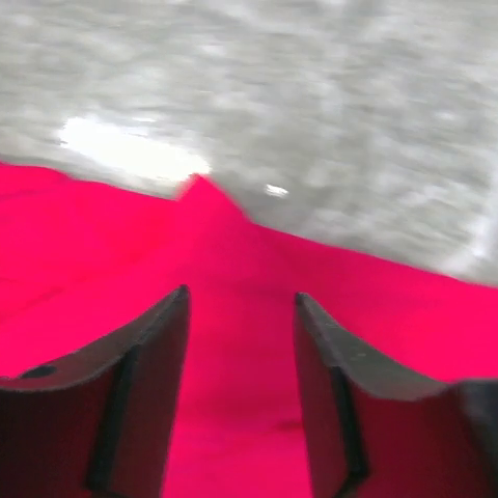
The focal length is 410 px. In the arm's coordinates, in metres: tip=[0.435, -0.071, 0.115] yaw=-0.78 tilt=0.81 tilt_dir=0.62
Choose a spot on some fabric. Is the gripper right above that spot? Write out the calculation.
Fabric: at (45, 259)
Spot straight below the gripper: (219, 267)
Gap right in the picture ~ -0.096 m
Gap up in the picture ~ 0.005 m
Picture right, in the arm's axes = (cos(yaw), sin(yaw)) = (cos(-0.78), sin(-0.78)) = (0.711, -0.703)
Picture up, in the arm's axes = (-sin(yaw), cos(yaw)) = (0.703, 0.711)
Move = gap right * picture right + gap up * picture up = -0.096 * (0.711, -0.703) + 0.005 * (0.703, 0.711) = (-0.065, 0.071) m
Goal = tip + move = (0.435, -0.071) + (-0.065, 0.071) = (0.370, 0.000) m
Distance to move = sqrt((-0.065)**2 + 0.071**2) = 0.096 m
Lined up (within 0.02 m)? 0.096 >= 0.02, so no
